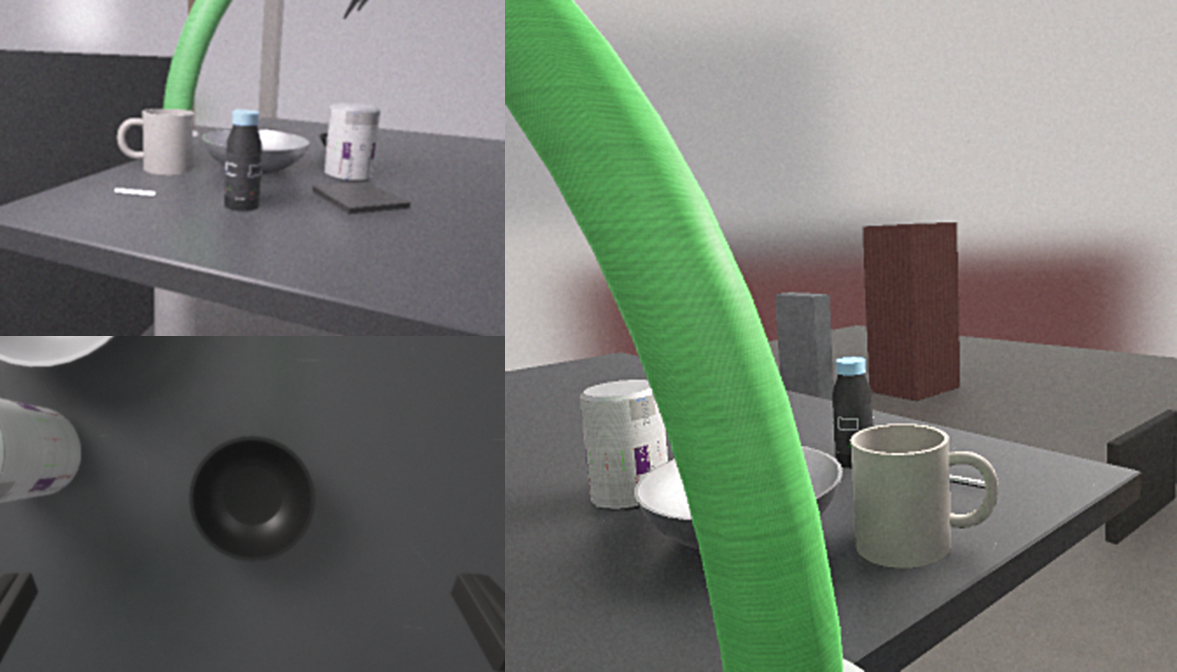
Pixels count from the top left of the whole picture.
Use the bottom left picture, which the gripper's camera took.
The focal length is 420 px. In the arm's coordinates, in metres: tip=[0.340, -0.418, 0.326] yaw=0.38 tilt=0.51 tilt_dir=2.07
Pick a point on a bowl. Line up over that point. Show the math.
Bowl: at (252, 498)
Spot straight below the gripper: (263, 487)
Offset right in the image ≈ -0.009 m
Offset up in the image ≈ -0.010 m
Image right, in the arm's axes = (cos(yaw), sin(yaw)) = (cos(0.38), sin(0.38)) = (0.929, 0.371)
Image up, in the arm's axes = (-sin(yaw), cos(yaw)) = (-0.371, 0.929)
Move = offset right × image right + offset up × image up = -0.009 × (0.929, 0.371) + (-0.010) × (-0.371, 0.929) = (-0.005, -0.013) m
New position = tip + move = (0.340, -0.418) + (-0.005, -0.013) = (0.335, -0.431) m
Length of the move = √((-0.005)² + (-0.013)²) = 0.014 m
Lined up before the move (within 0.02 m)? 0.014 < 0.02, so yes
